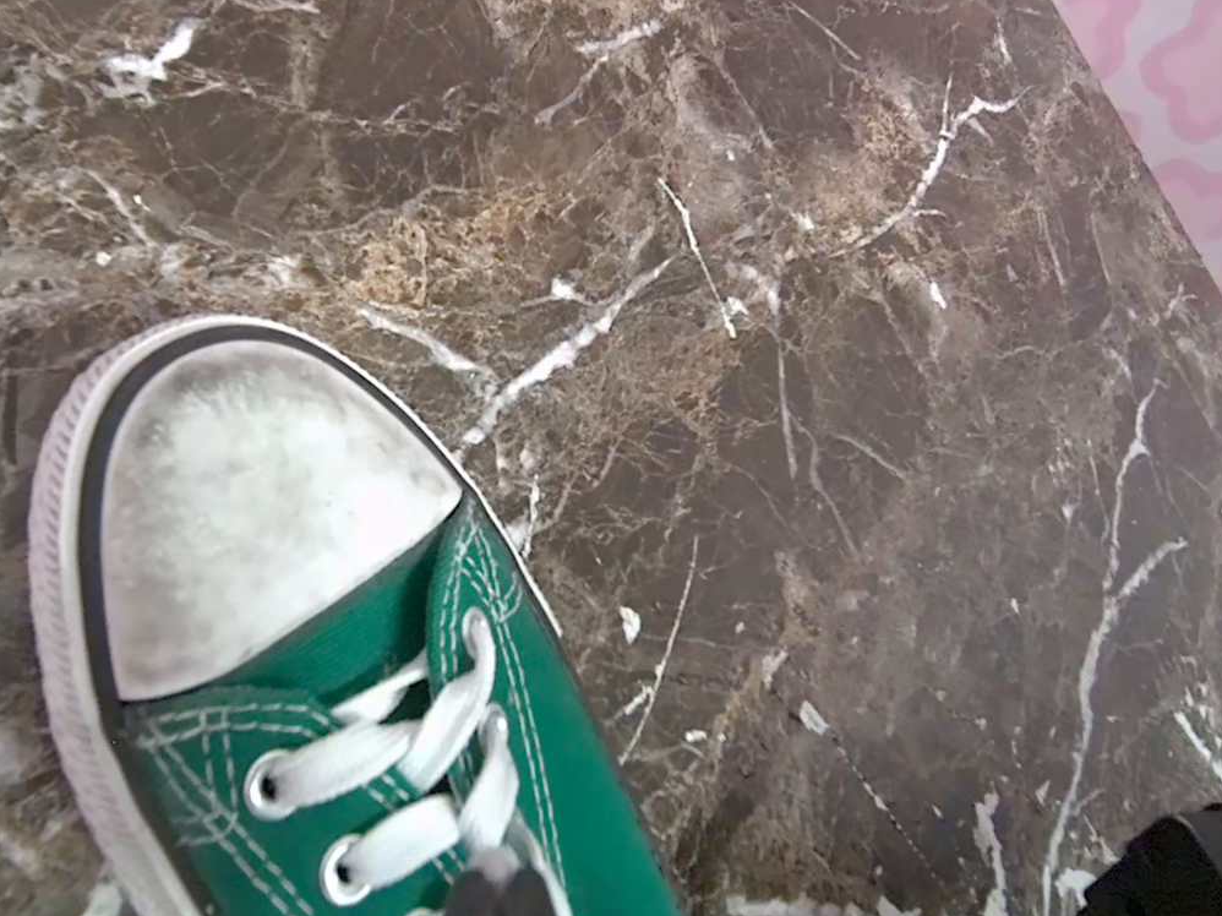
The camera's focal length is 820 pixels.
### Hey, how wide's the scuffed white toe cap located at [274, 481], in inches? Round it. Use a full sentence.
Measured across, the scuffed white toe cap located at [274, 481] comes to 2 inches.

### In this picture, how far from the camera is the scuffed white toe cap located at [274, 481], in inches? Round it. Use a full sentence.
The scuffed white toe cap located at [274, 481] appears at a camera distance of 5 inches.

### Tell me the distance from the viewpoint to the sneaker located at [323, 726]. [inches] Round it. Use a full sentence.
The depth of the sneaker located at [323, 726] is 5 inches.

